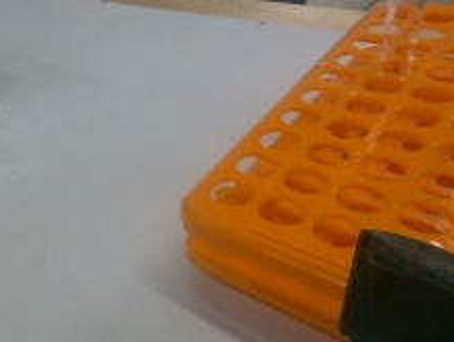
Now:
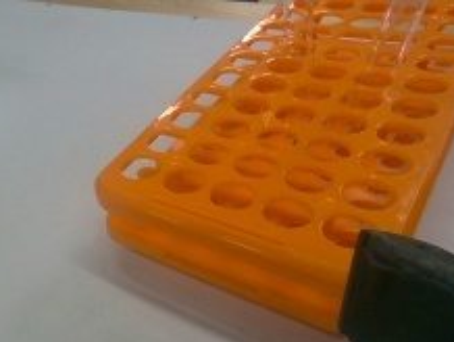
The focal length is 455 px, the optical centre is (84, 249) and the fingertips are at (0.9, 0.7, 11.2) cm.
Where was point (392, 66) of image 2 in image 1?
out of view
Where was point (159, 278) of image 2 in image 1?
[239, 307]
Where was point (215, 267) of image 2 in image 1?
[309, 304]
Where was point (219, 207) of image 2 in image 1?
[324, 243]
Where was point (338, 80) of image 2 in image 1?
[447, 103]
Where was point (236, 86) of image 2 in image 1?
[328, 106]
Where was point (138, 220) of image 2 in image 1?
[224, 247]
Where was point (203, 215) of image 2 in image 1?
[305, 251]
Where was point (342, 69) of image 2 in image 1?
[451, 92]
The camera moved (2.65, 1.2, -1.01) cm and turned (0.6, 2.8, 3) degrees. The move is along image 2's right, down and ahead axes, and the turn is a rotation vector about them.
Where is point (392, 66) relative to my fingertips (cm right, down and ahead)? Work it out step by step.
Same point in image 1: out of view, so can't triangulate
Estimated depth ≈ 23.2 cm
Right of the camera ≈ 15.9 cm
Down from the camera ≈ -9.5 cm
From the fingertips = (right, down, depth) − fingertips = (15.9, -9.5, 23.2) − (0.9, 0.7, 11.2) = (15.0, -10.2, 12.0) cm
Between the fingers? no
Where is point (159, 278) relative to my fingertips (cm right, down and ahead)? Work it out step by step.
Same point in image 1: (239, 307)
Lens distortion: small
Corrected for the turn = (239, 307) rotated by (-0.6, -2.8, -3) degrees = (218, 303)
Parallax in x = 218 − 159 = 59 px
Pixels from centre = 218 − 84 = 134 px
Depth = (focal length × move right − pixels from centre × move ahead) / parallax = (455 × 2.65 − 134 × (-1.01)) / 59 = (1205.75 − (-135.34)) / 59 = 1341.09 / 59 = 22.7 cm
Right of the camera = (x − centre x) × depth / focal length = (159 − 84) × 22.7 / 455 = 3.7 cm
Down from the camera = (y − centre y) × depth / focal length = (278 − 249) × 22.7 / 455 = 1.4 cm
From the fingertips = (right, down, depth) − fingertips = (3.7, 1.4, 22.7) − (0.9, 0.7, 11.2) = (2.8, 0.7, 11.5) cm
Between the fingers? no
